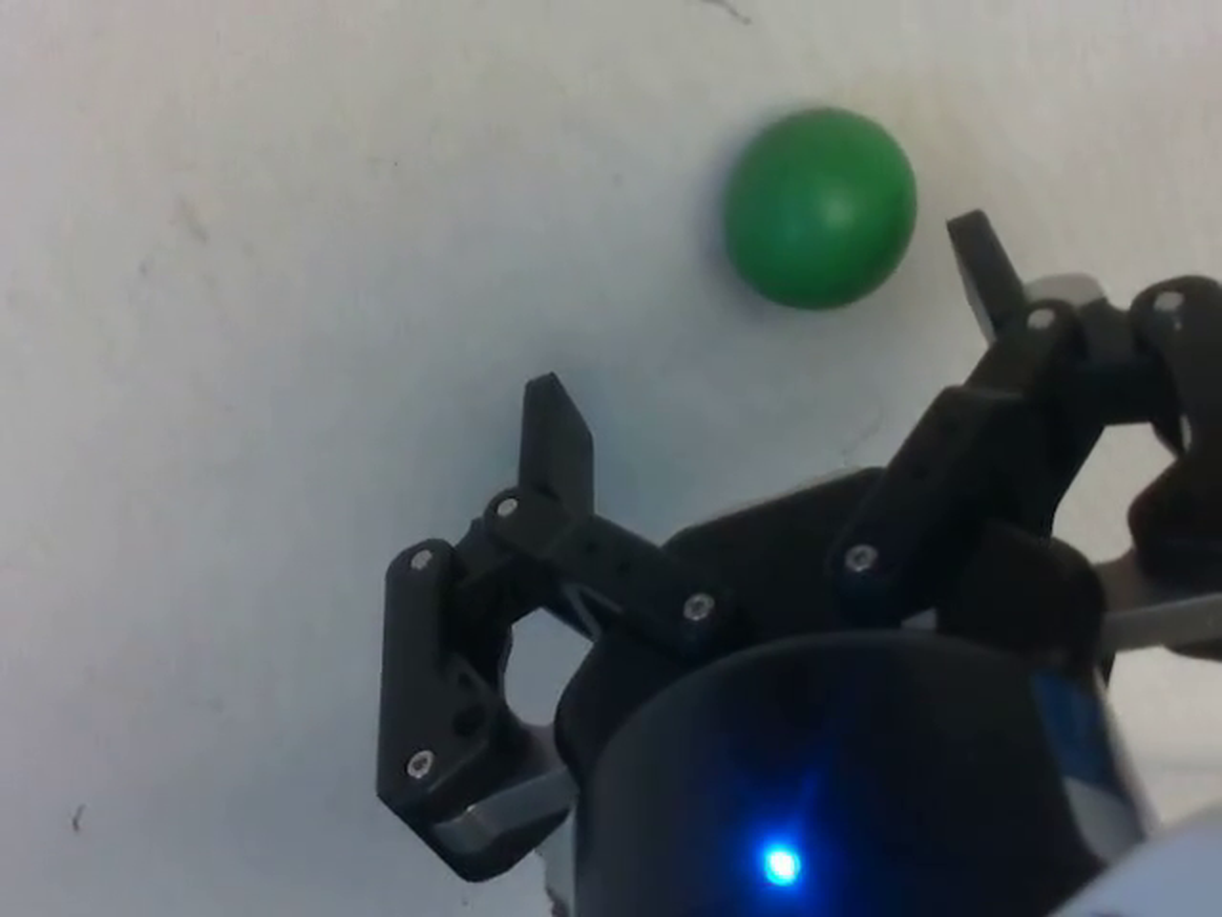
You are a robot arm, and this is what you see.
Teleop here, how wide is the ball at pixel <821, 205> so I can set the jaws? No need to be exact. 4 centimetres
